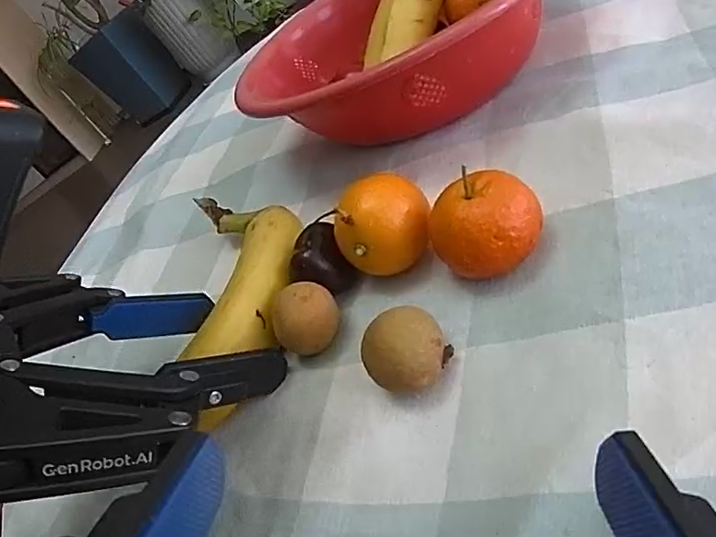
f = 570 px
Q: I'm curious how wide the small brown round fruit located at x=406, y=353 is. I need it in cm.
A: A grasp on the small brown round fruit located at x=406, y=353 requires a jaw opening of about 3 centimetres.
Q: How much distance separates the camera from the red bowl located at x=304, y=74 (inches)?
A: From where the picture was taken, the red bowl located at x=304, y=74 is about 13 inches away.
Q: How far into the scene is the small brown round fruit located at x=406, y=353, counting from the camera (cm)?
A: Measured from the camera, the small brown round fruit located at x=406, y=353 is 18 centimetres away.
